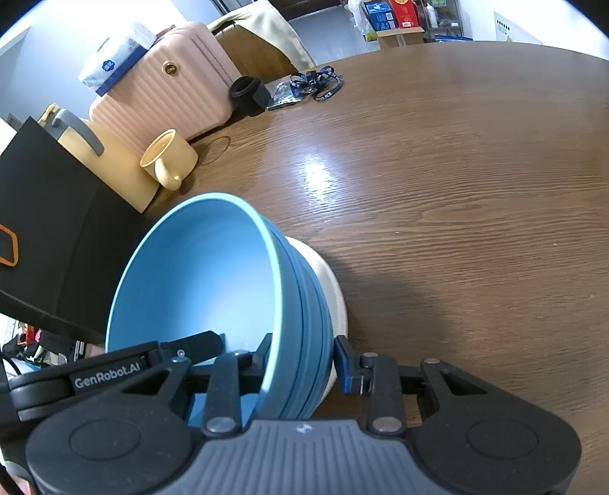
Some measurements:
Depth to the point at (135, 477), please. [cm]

Close to 3.5 cm.

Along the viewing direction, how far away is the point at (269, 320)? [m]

Roughly 0.168 m.

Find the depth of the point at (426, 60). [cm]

The point at (426, 60) sits about 37.8 cm away.

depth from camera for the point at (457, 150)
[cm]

Close to 28.3 cm.

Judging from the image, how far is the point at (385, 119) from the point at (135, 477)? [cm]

Estimated: 42.9 cm.

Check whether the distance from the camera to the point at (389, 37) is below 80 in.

Yes.

